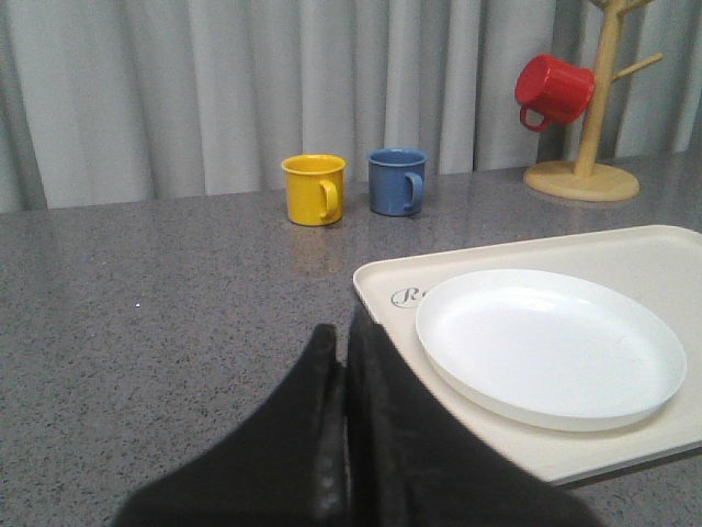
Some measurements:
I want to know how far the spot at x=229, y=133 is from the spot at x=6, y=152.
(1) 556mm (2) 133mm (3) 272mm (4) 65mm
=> 3
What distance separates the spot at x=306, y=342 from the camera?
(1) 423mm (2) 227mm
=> 1
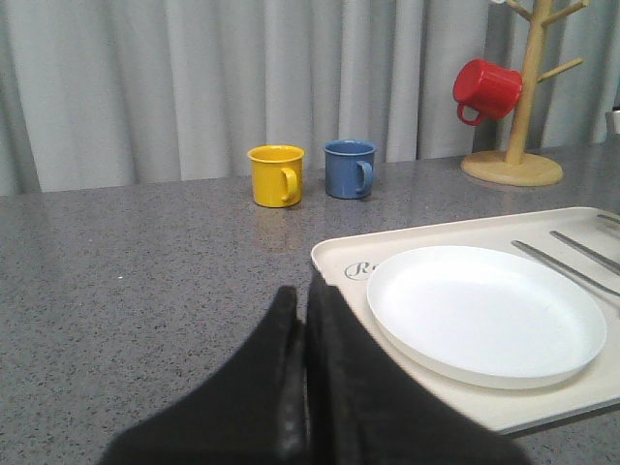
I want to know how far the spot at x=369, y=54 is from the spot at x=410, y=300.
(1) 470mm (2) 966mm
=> 1
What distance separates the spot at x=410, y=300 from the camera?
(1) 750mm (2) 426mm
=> 2
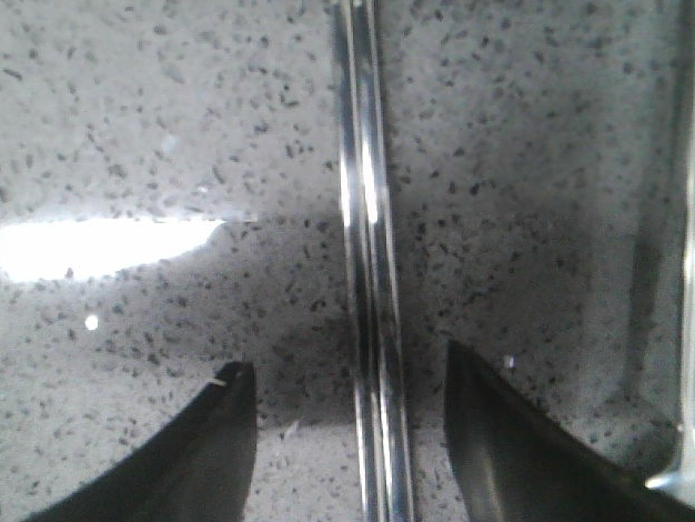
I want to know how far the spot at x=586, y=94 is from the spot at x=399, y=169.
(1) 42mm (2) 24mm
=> 1
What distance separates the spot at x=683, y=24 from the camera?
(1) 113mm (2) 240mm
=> 1
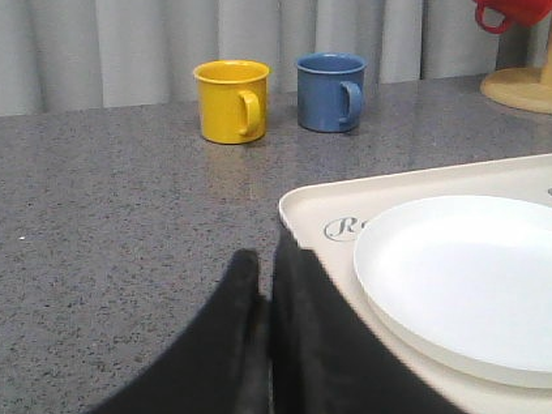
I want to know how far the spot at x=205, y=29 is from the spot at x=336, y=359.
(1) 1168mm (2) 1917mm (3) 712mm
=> 3
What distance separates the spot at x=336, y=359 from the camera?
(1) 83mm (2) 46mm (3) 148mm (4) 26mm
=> 1
